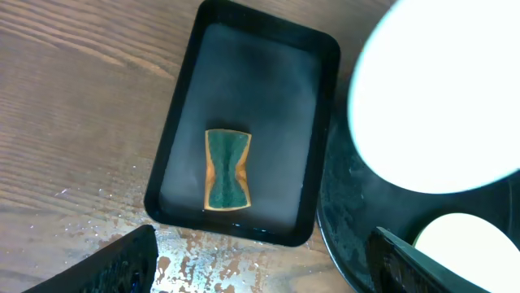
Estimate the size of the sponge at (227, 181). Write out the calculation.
True span ≈ 9.3 cm
Opposite edges: (227, 211), (228, 129)
Span in pixels = √((228 − 227)² + (211 − 129)²) = 82 px
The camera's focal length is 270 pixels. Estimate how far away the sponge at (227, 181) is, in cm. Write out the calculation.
Distance from the camera = focal length × true span ÷ span in pixels = 270 × 9.3 ÷ 82 = 30.6 cm
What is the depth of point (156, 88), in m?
0.327
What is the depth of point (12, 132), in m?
0.287
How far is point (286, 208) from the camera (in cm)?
33.9
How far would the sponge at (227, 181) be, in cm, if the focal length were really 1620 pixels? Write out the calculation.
Distance from the camera = focal length × true span ÷ span in pixels = 1620 × 9.3 ÷ 82 = 183.7 cm
